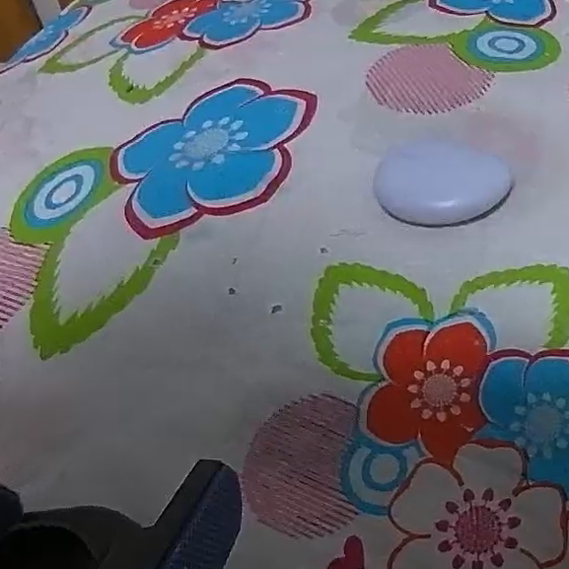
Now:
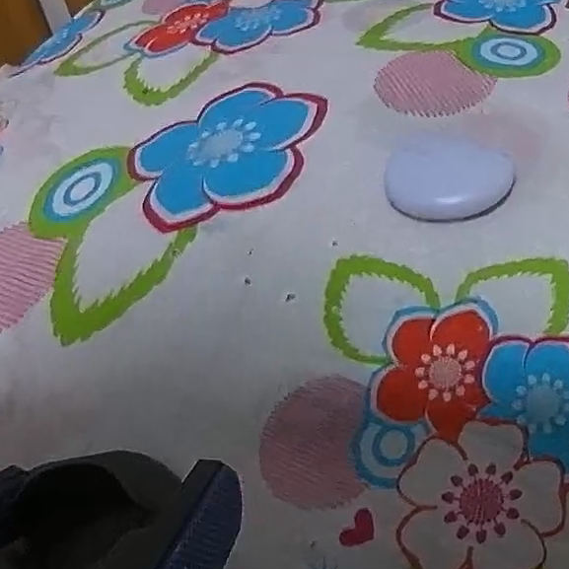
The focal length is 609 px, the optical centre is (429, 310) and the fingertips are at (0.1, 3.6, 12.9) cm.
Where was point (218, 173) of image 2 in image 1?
[203, 175]
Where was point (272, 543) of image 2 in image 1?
out of view
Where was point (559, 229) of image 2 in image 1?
[560, 234]
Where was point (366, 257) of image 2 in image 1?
[356, 266]
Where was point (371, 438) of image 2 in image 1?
[361, 461]
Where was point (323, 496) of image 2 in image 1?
[311, 523]
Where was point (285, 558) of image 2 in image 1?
out of view
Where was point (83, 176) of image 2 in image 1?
[65, 178]
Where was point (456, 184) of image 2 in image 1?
[451, 187]
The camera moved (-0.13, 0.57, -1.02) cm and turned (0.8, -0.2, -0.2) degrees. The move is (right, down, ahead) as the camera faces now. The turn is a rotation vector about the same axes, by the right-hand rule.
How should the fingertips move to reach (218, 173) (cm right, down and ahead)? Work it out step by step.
Same point in image 1: (203, 175)
Lens distortion: too large to triangulate
Depth by eye ≈ 22.3 cm
Right of the camera ≈ -8.2 cm
Down from the camera ≈ -5.4 cm
From the fingertips = (right, down, depth) - fingertips = (-8.2, -5.4, 22.3) - (0.1, 3.6, 12.9) = (-8.3, -9.0, 9.4) cm
Is that point where the fingertips would close? no
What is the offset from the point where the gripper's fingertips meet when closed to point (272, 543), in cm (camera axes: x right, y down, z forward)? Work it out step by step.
Same point in image 1: out of view, so can't triangulate
Depth by eye ≈ 13.7 cm
Right of the camera ≈ -3.8 cm
Down from the camera ≈ 5.7 cm
From the fingertips = (right, down, depth) - fingertips = (-3.8, 5.7, 13.7) - (0.1, 3.6, 12.9) = (-3.9, 2.1, 0.8) cm
Is that point where the fingertips would close? no
